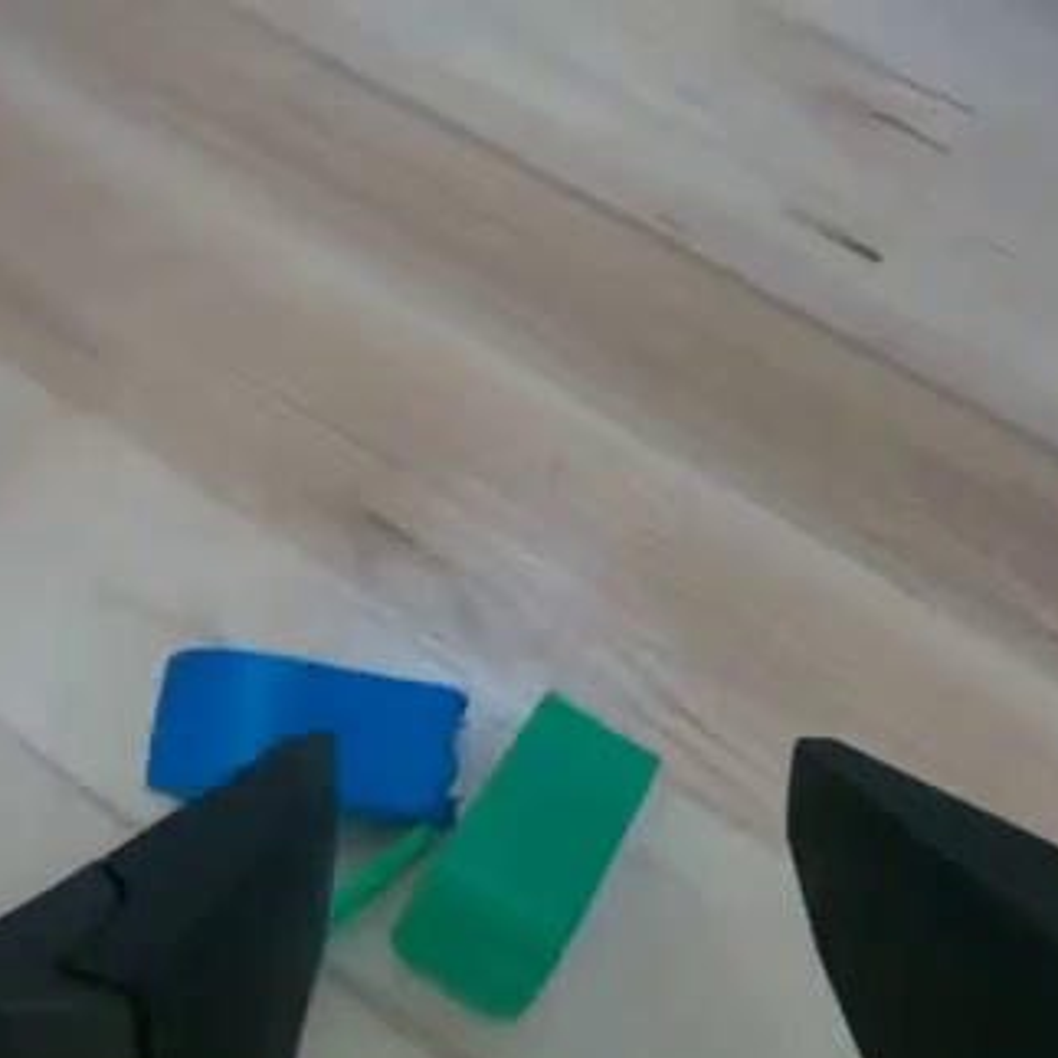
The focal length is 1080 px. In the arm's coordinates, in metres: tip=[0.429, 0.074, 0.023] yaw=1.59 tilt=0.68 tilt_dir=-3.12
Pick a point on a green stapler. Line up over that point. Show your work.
Green stapler: pixel (525, 850)
Going straight down, the gripper lands at: (557, 798)
Gap right in the picture ≈ -0.004 m
Gap up in the picture ≈ -0.006 m
Picture right, in the arm's axes = (cos(yaw), sin(yaw)) = (cos(1.59), sin(1.59)) = (-0.019, 1.000)
Picture up, in the arm's axes = (-sin(yaw), cos(yaw)) = (-1.000, -0.019)
Move = gap right · picture right + gap up · picture up = -0.004 · (-0.019, 1.000) + (-0.006) · (-1.000, -0.019) = (0.006, -0.004) m
New position = tip + move = (0.429, 0.074) + (0.006, -0.004) = (0.435, 0.070) m
Distance to move = √(0.006² + (-0.004)²) = 0.007 m
Lined up to begin with (within 0.02 m)? 0.007 < 0.02, so yes
